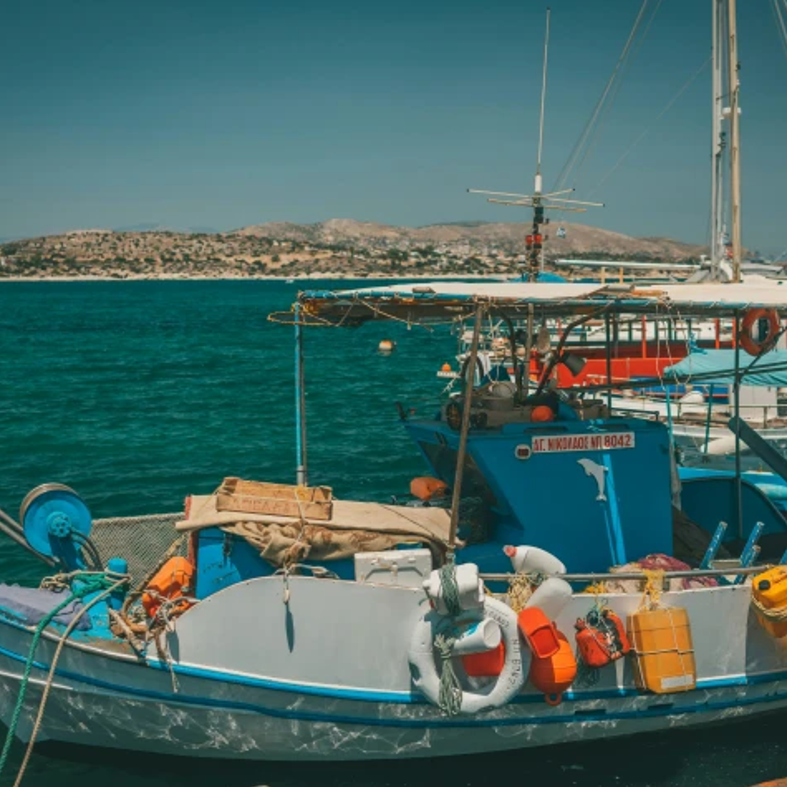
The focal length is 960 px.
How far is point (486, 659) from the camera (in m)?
7.332
